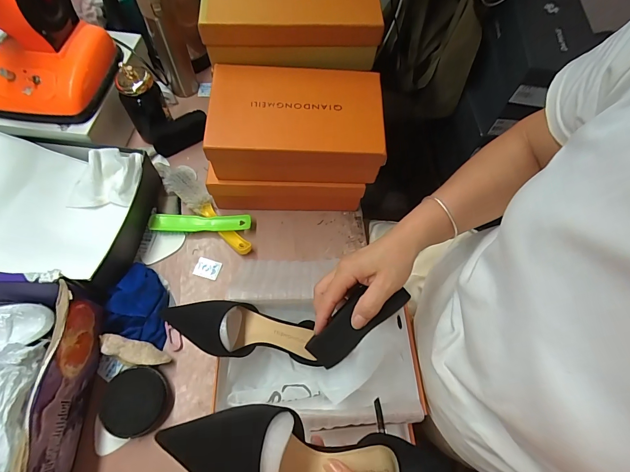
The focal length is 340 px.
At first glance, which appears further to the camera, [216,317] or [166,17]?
[166,17]

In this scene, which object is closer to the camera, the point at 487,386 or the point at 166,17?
the point at 487,386

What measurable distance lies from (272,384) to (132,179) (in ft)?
1.400

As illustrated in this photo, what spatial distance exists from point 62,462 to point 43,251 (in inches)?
12.77

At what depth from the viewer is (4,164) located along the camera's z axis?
57.9cm

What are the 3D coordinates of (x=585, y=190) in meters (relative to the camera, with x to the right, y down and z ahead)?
(0.186, -0.032, 0.234)

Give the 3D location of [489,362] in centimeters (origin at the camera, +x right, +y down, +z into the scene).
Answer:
(15.8, 11.4, 30.9)

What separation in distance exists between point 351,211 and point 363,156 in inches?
6.52

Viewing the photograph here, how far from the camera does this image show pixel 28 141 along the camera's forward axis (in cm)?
59.9

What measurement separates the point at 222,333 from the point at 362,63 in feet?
1.663

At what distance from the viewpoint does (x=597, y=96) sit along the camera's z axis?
0.255 meters

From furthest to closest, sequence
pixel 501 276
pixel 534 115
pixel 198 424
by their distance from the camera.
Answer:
1. pixel 534 115
2. pixel 501 276
3. pixel 198 424

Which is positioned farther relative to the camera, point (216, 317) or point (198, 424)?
point (216, 317)

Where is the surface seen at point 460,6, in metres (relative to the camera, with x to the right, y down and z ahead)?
(0.334, -0.530, 0.777)

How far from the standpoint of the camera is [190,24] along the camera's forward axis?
777mm

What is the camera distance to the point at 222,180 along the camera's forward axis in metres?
0.598

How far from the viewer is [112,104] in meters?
0.688

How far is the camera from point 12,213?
0.570m

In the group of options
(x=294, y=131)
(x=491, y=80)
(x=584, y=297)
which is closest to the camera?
(x=584, y=297)

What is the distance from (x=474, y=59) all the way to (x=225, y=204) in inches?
27.96

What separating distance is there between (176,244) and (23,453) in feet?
1.165

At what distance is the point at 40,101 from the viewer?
586 mm

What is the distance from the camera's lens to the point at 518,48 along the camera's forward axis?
90.9 cm
